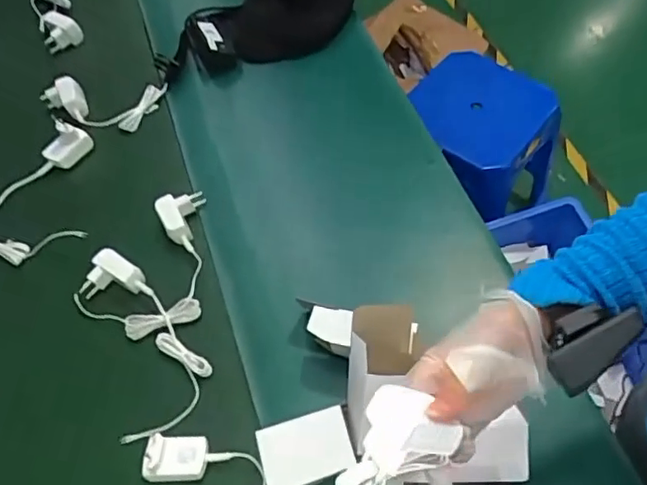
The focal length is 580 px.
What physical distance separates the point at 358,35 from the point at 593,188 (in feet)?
3.508

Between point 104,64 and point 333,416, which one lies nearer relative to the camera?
point 333,416

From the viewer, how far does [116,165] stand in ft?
2.891

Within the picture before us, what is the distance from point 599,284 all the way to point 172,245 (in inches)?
21.54

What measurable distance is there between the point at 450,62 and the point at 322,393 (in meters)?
0.863

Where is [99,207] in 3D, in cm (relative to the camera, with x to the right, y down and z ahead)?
(-30.5, -5.0, 84.7)

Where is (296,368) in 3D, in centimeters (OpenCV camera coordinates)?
(-2.9, 14.6, 69.0)

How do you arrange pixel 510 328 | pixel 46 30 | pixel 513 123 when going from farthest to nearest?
pixel 513 123, pixel 46 30, pixel 510 328

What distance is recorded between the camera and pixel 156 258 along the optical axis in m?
0.770

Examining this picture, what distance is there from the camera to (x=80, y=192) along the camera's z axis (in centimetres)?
86.6

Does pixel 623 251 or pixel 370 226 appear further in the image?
pixel 370 226

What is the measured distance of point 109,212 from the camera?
32.79 inches

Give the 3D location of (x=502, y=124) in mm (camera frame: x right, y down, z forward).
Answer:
(386, -254, 1212)

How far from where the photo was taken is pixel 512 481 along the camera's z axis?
0.566 meters

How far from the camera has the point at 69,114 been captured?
0.936 metres

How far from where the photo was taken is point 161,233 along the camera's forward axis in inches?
31.11

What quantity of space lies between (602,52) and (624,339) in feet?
7.860

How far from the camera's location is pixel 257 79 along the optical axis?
0.970m

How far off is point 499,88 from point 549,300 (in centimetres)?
93.2

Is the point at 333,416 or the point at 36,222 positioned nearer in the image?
the point at 333,416

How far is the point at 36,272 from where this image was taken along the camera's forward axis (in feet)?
2.618

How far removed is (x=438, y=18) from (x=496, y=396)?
186.2 cm

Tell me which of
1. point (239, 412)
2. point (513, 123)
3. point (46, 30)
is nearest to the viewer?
point (239, 412)
